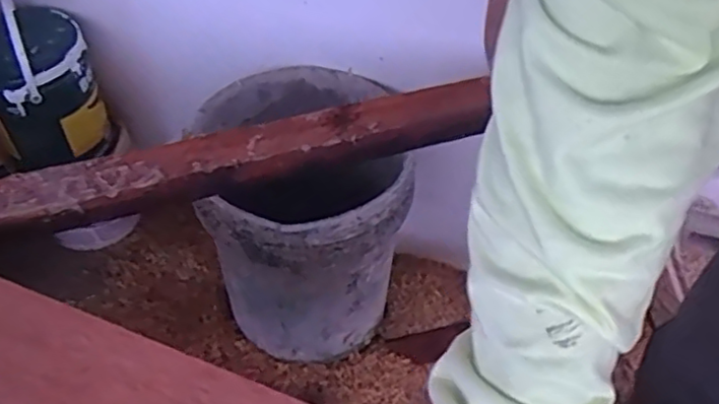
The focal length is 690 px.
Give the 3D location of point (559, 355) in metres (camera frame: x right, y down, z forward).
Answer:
(0.087, 0.067, 0.299)

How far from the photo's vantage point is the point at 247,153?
0.698m

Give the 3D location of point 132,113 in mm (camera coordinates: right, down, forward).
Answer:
(-405, -159, 1223)

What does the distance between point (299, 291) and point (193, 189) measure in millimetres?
253

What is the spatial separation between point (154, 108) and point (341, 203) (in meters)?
0.580

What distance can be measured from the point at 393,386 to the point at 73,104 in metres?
0.646

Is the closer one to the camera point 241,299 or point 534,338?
point 534,338

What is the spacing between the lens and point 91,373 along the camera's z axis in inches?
19.61

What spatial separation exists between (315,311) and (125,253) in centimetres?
46.2

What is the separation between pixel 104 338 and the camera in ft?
1.700

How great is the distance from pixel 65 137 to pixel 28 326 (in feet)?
1.918

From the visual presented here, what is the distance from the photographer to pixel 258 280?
0.894 m

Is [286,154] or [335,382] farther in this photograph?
[335,382]

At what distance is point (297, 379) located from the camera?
41.80 inches

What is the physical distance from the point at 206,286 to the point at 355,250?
428 millimetres

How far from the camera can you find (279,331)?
1.004 meters

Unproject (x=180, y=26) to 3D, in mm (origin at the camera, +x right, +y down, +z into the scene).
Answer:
(-293, -286, 1119)

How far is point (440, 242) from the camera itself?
44.33 inches

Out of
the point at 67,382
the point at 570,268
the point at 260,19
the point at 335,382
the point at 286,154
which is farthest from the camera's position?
the point at 260,19

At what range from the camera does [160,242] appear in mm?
1246

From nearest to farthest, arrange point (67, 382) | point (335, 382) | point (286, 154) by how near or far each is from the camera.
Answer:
point (67, 382) < point (286, 154) < point (335, 382)

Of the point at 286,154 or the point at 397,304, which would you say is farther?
the point at 397,304

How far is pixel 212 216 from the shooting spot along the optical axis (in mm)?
853
